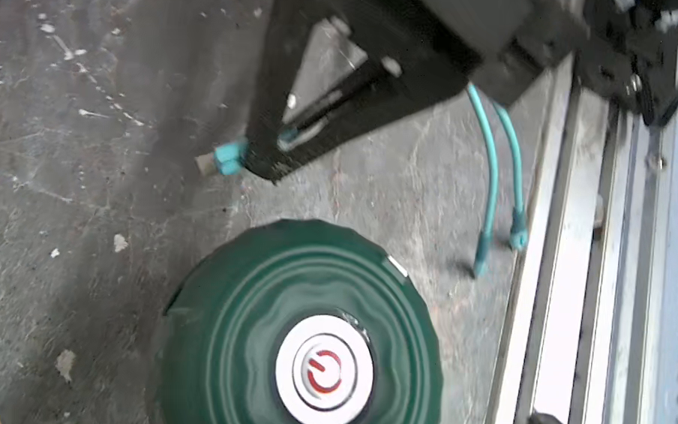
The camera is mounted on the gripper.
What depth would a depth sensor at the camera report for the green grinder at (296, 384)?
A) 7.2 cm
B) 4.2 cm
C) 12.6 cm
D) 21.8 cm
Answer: C
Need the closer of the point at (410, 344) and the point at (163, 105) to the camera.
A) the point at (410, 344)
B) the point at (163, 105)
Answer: A
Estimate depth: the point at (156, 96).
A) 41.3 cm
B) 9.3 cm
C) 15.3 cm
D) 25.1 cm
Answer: D
